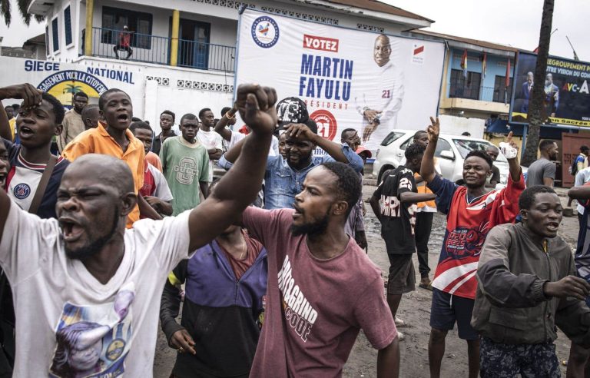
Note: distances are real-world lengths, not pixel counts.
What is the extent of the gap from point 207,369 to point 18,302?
1227 millimetres

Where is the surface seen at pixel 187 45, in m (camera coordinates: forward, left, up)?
(21.78, 4.35, 5.81)

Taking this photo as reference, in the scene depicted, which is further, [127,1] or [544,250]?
[127,1]

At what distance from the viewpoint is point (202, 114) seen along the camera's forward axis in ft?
26.2

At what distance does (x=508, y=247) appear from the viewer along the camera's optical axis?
10.6 ft

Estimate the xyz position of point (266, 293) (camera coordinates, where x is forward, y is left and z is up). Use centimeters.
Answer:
(259, 14, -50)

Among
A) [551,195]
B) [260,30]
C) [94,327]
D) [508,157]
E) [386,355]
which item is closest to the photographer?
[94,327]

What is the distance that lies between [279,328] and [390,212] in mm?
3373

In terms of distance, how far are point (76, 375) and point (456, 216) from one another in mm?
3296

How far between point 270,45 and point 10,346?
13.0 meters

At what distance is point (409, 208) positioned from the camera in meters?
5.64

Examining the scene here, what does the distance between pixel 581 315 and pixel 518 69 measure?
20.5m

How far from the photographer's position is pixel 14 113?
1035cm

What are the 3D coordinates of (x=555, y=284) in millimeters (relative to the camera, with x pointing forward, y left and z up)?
(2709, -1312, -482)

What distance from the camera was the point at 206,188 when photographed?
20.8 ft

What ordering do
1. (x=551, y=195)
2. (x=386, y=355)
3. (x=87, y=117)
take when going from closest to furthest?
(x=386, y=355) → (x=551, y=195) → (x=87, y=117)

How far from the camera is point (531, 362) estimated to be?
3.26 m

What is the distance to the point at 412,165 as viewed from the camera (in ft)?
18.9

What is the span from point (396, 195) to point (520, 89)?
62.6ft

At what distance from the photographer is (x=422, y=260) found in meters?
7.03

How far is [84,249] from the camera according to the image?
1.67 metres

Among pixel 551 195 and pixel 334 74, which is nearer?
pixel 551 195

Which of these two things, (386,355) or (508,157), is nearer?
(386,355)
